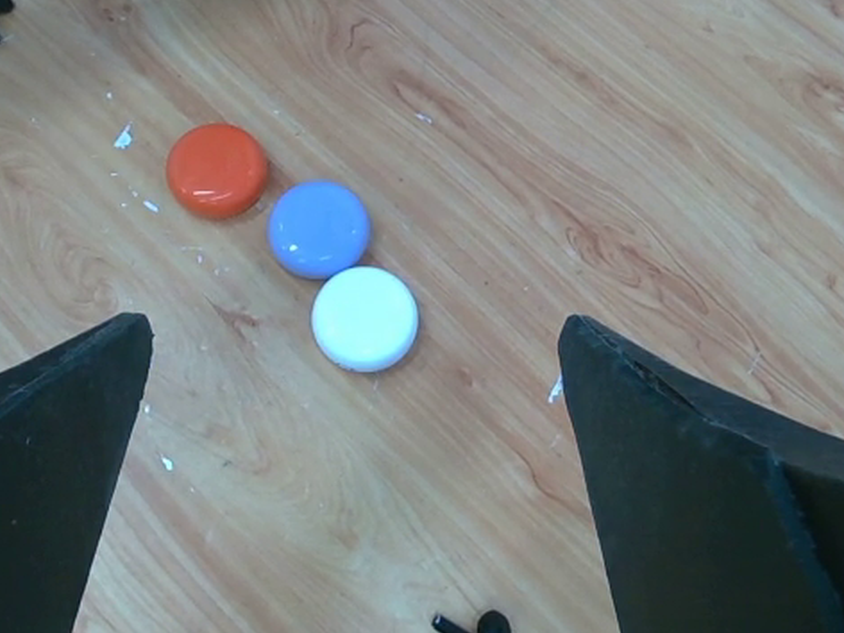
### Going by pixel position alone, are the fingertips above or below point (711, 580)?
Above

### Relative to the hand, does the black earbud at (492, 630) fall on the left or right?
Right

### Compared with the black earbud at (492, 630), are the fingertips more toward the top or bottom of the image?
Top

